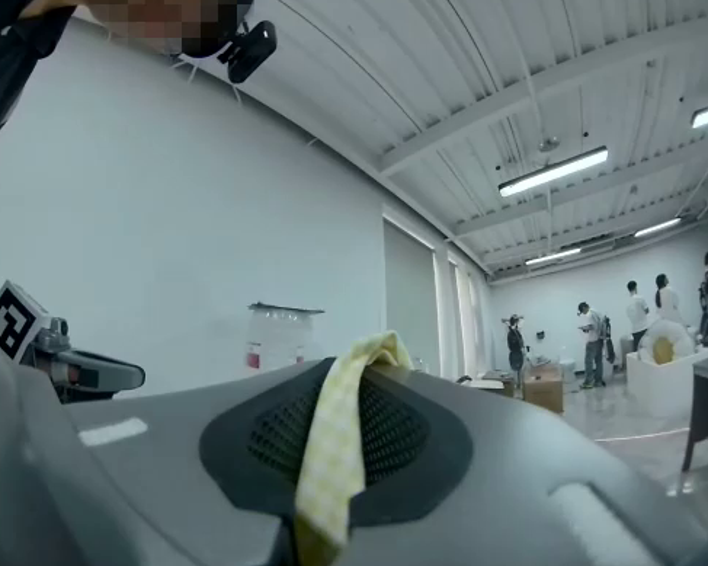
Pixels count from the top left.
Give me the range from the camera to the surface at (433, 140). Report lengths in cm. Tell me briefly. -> From the lens, the surface at (433, 140) is about 152.5 centimeters away.
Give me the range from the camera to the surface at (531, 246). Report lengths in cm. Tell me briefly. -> From the lens, the surface at (531, 246) is about 334.1 centimeters away.
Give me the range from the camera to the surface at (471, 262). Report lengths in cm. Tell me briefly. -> From the lens, the surface at (471, 262) is about 403.1 centimeters away.
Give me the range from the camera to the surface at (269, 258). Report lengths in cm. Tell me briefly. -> From the lens, the surface at (269, 258) is about 121.4 centimeters away.
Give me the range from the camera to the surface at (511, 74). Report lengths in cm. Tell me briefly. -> From the lens, the surface at (511, 74) is about 98.0 centimeters away.
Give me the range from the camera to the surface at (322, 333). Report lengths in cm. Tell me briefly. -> From the lens, the surface at (322, 333) is about 139.0 centimeters away.
